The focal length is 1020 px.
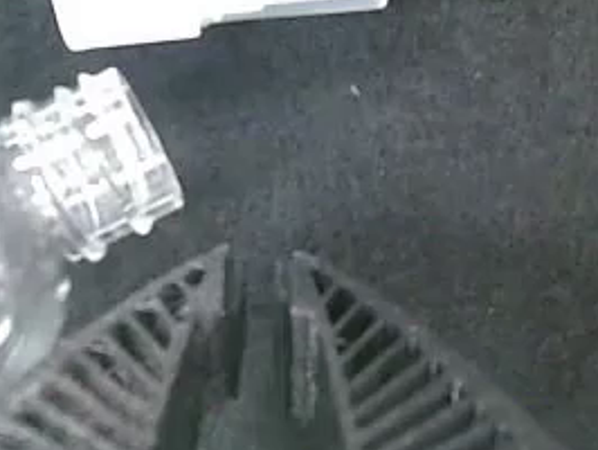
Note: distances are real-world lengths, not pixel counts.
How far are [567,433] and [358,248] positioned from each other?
1.52 inches

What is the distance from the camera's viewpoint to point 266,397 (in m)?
0.147

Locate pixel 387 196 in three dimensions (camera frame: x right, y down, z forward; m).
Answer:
(0.013, -0.004, 0.144)

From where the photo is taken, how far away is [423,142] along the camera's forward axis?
0.144 meters

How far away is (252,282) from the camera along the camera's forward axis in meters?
0.146

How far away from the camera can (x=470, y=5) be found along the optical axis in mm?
143

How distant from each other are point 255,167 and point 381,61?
0.023 meters

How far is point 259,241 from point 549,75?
0.156 ft

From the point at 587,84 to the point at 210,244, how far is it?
0.058 m

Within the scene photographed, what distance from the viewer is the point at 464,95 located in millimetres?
143

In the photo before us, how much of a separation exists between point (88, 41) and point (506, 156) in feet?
0.196

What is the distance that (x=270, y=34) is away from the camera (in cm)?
14.4

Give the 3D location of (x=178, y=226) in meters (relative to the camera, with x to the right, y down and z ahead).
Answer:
(-0.017, 0.000, 0.145)

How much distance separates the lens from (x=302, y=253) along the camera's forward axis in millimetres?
145

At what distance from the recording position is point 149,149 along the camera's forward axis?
0.446 ft

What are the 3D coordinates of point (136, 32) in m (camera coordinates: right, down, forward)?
(-0.021, -0.025, 0.133)

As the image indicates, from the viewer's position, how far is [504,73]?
14.3 centimetres

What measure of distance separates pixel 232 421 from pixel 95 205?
0.124ft
